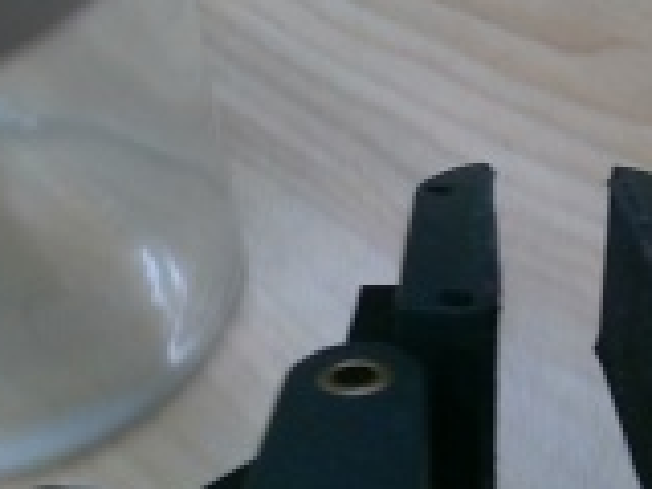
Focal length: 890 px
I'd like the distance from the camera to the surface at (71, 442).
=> 0.151 m.
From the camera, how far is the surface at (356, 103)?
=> 0.192 m.
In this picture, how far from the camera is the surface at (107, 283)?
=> 0.168 m.
